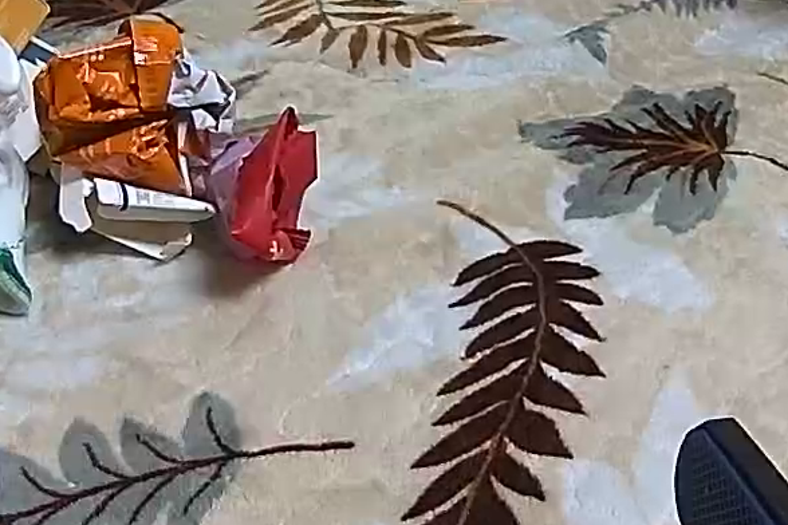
To get the red wrapper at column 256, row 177 out of the picture by the shortest sideways route, do I slide it left or right?
A) left
B) right
-> A)
Would turning the camera right swing it toward or away from the red wrapper?
A) away from
B) toward
-> A)
